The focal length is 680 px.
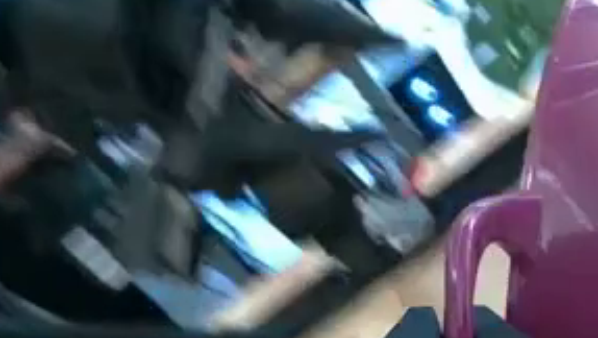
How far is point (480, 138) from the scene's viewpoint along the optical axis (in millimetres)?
773

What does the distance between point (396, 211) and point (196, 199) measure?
451mm

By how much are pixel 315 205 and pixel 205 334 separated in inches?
6.84

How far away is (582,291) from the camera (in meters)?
0.098

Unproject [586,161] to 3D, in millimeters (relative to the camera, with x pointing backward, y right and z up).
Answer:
(-102, 45, 1)

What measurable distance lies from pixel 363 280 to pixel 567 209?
0.620m

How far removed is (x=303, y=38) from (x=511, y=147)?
1.517ft

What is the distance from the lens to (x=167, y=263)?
10.46 inches

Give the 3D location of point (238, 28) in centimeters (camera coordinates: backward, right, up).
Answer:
(-30.2, -2.4, 5.9)

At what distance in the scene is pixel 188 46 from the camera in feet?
0.953

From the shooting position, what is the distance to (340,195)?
2.203 feet

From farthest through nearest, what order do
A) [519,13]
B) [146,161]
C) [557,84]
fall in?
1. [519,13]
2. [146,161]
3. [557,84]

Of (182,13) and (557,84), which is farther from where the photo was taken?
(182,13)

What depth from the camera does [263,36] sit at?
0.307 meters

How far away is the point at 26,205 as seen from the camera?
6.018 ft

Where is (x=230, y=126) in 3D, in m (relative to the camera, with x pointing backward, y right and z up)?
(-0.285, -0.027, 0.017)

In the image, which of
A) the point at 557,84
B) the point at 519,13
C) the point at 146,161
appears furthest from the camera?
the point at 519,13

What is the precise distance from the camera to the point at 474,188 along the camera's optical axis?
0.691 meters

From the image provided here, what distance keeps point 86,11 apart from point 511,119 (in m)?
0.590

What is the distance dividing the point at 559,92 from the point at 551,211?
0.066 feet

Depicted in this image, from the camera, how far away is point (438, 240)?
26.74 inches
